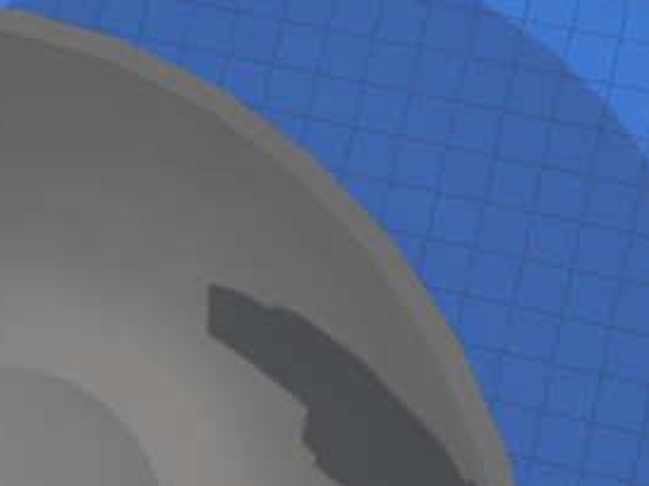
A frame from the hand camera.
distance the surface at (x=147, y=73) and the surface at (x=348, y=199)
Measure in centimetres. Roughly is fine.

3 cm

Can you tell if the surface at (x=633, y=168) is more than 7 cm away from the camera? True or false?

true

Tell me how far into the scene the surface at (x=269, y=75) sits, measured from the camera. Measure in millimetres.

167 mm

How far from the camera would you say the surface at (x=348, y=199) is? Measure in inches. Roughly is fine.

4 in

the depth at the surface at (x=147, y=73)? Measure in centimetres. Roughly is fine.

10 cm

